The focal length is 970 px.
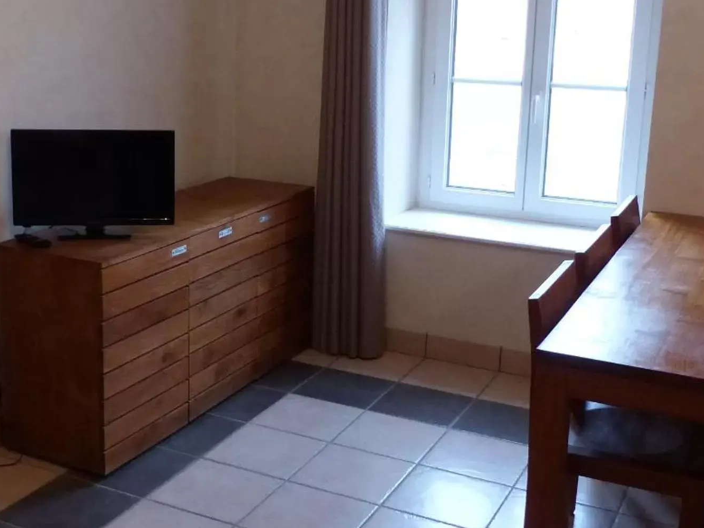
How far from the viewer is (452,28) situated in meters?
4.36

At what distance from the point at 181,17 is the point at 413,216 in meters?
1.36

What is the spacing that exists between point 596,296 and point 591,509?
2.70 ft

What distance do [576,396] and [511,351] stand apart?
6.23 ft

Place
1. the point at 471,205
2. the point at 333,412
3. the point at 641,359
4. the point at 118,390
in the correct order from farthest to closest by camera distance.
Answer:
the point at 471,205 → the point at 333,412 → the point at 118,390 → the point at 641,359

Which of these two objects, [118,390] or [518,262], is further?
[518,262]

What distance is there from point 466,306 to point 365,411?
29.2 inches

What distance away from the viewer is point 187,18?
405 centimetres

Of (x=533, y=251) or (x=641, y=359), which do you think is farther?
(x=533, y=251)

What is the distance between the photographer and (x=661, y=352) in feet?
7.45

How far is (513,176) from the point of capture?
14.5 ft

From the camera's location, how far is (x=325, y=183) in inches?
161

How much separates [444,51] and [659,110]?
42.9 inches

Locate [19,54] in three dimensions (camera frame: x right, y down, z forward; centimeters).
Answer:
(-112, -71, 317)

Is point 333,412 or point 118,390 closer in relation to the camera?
point 118,390

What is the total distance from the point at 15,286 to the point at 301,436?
3.76 ft

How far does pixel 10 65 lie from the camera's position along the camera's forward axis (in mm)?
3144

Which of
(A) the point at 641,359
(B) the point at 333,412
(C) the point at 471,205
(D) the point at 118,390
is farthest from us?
(C) the point at 471,205

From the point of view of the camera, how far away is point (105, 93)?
361 centimetres

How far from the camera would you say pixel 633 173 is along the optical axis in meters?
4.17

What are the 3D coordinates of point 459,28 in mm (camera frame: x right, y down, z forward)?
(481, -1061, 4361)

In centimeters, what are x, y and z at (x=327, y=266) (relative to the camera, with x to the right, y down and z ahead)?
(-11, 1, 418)

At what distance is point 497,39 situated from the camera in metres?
4.29
